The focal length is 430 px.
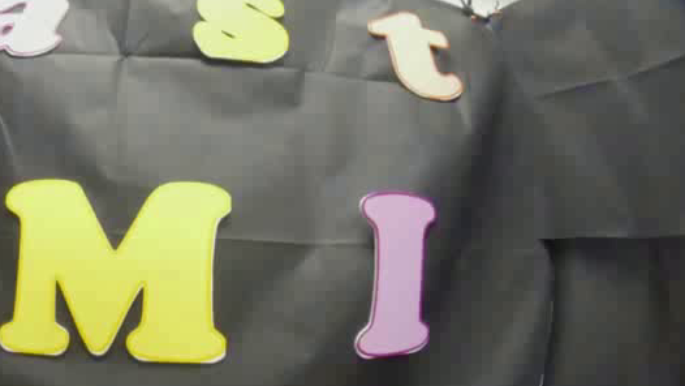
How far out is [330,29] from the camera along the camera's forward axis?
3.035 feet

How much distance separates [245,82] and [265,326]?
0.502 meters

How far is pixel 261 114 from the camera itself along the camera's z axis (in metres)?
0.749

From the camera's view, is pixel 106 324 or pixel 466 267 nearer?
pixel 106 324

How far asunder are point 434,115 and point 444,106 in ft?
0.177

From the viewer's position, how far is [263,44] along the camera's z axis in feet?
2.734

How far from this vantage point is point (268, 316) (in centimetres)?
60.9

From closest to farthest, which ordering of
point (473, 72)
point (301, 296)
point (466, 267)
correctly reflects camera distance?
point (301, 296)
point (466, 267)
point (473, 72)

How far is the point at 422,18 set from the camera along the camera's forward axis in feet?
3.481

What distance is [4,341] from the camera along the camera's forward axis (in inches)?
16.50

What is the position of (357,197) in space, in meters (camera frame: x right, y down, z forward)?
(0.027, 0.008, 0.746)

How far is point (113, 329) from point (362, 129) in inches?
23.90

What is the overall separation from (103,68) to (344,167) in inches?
19.25

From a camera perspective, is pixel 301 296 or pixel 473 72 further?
pixel 473 72

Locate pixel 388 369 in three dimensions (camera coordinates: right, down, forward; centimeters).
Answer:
(10.1, 33.0, 67.0)

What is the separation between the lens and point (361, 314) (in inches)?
26.33

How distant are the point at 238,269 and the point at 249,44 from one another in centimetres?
52.9

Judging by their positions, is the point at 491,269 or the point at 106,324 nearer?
the point at 106,324

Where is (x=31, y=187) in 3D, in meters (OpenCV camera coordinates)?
(-0.475, -0.032, 0.522)

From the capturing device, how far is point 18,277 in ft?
1.522

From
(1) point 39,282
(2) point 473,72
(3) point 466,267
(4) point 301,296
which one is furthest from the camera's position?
(2) point 473,72

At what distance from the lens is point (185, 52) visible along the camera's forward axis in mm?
750

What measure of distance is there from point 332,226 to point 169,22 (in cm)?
56.8
